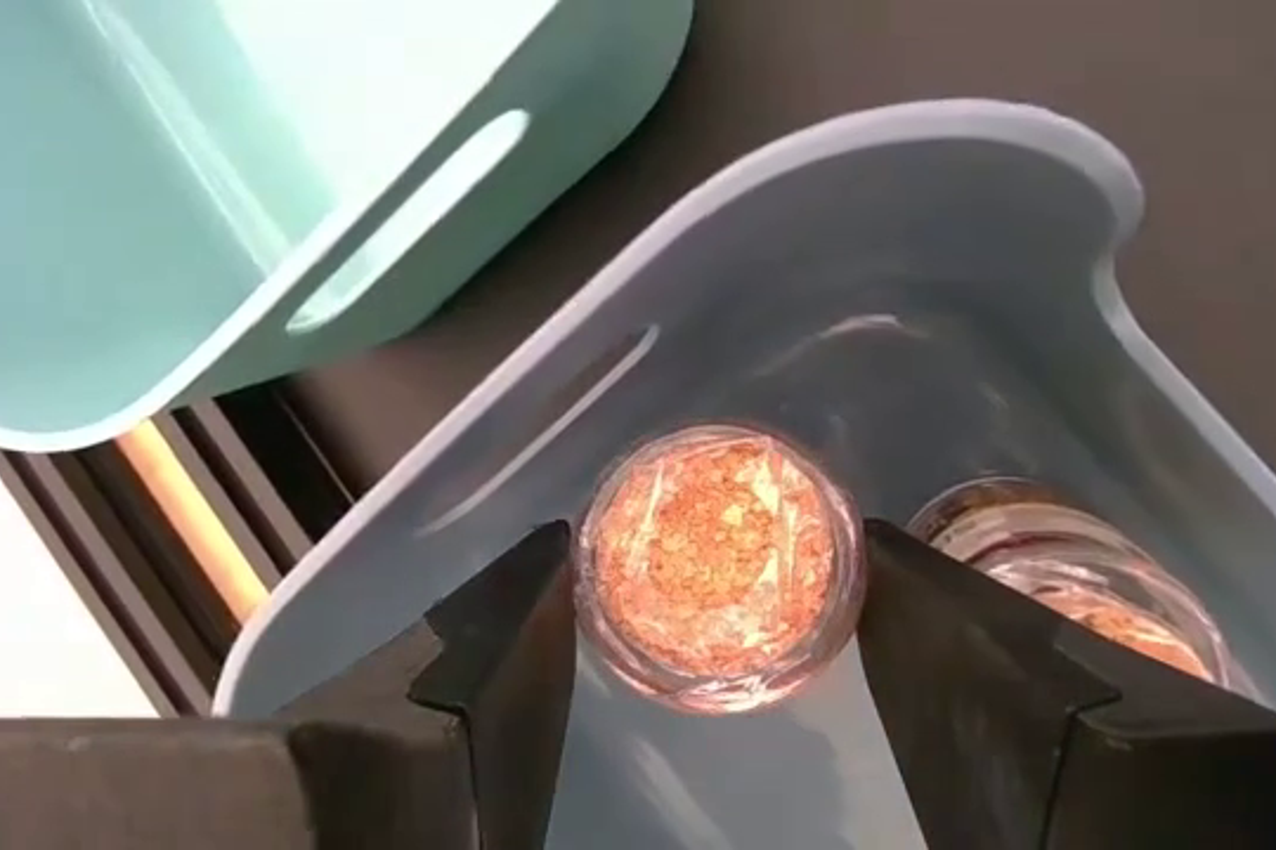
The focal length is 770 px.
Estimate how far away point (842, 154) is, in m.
0.076
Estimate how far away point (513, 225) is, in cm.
15.4
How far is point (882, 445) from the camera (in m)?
0.155
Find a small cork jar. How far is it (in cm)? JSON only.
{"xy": [717, 567], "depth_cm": 9.5}
